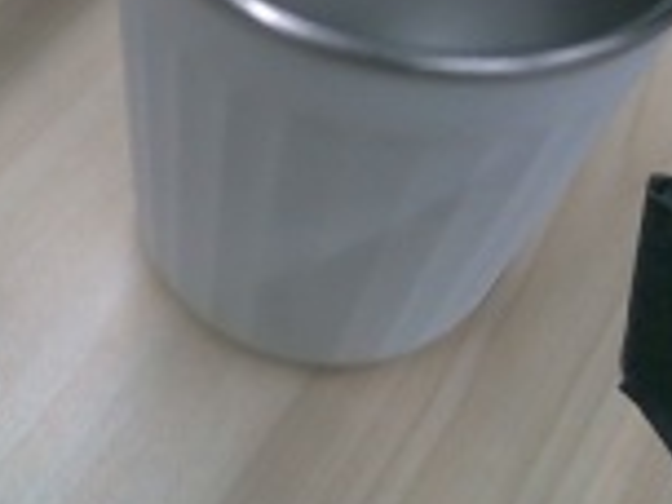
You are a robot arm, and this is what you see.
Operator: Tell me how far it is between the point at [652, 453] and the point at [165, 245]. Answer in millimeters. Leave out the unit.
Robot: 105
Operator: Checking: how far is the mug at [400, 68] from my camera right now? Answer in millimeters. Leave out the unit.
Robot: 111
Operator: Estimate depth: the point at [492, 68]. Answer in millimeters. Leave out the unit.
Robot: 112
Operator: What's the depth to the point at [165, 245]? Answer in millimeters. Leave out the unit.
Robot: 180
Operator: The point at [37, 214] farther than the point at [448, 121] by? Answer in millimeters. Leave out the unit.
Robot: 84
